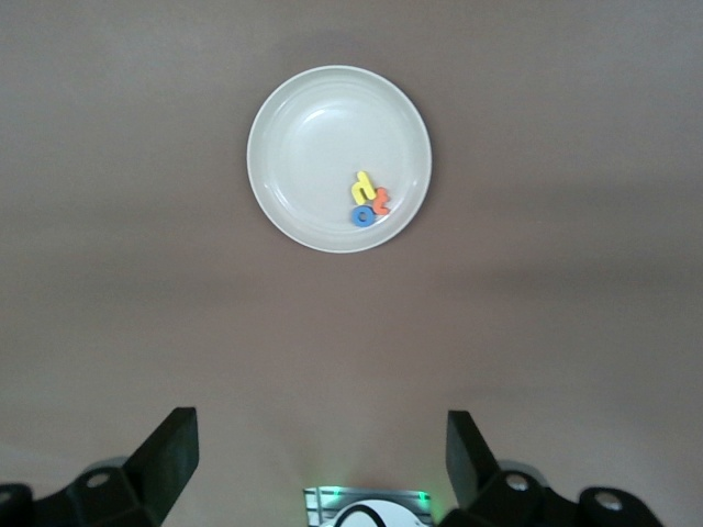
| camera range to point (443, 244) (cm) | 49.9 |
| point (296, 509) or point (333, 336) farther away | point (296, 509) |
| distance from camera to point (665, 258) (cm) | 47.9 |
